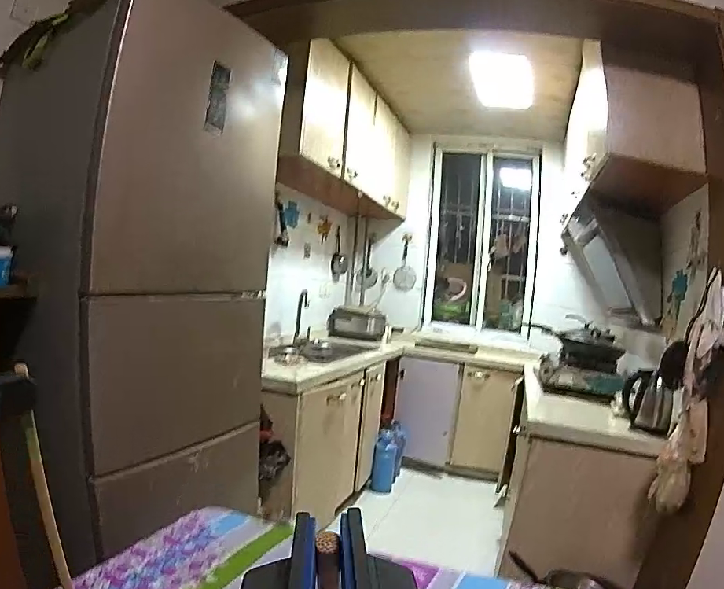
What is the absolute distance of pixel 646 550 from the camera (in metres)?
1.269

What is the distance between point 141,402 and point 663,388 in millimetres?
1572

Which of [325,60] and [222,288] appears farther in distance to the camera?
[325,60]

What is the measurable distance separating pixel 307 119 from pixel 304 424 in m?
1.254

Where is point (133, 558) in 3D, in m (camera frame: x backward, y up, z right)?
(-0.595, -0.390, -0.350)

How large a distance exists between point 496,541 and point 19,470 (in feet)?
6.801

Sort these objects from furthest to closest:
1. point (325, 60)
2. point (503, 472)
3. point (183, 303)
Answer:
point (503, 472)
point (325, 60)
point (183, 303)

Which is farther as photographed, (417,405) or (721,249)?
(417,405)

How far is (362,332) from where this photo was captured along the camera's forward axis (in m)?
3.079

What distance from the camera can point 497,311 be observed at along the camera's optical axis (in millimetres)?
3325

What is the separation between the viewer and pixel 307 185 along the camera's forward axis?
8.343 feet

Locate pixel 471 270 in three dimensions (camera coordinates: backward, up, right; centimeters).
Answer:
(-337.4, 18.8, 76.9)

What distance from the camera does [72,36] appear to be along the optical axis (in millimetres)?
863

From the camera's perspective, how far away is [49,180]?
33.50 inches

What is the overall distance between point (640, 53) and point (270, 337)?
2.136 metres

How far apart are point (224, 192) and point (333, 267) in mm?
2133

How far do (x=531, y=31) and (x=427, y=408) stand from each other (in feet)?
7.328

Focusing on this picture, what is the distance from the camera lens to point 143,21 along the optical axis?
2.672ft

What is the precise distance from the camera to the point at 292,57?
1.935m

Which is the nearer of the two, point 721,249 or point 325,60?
point 721,249

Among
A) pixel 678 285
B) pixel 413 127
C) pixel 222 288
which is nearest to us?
pixel 222 288

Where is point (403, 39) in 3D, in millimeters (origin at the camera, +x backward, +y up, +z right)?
(-2091, 1237, 214)

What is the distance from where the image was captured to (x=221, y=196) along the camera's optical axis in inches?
43.06
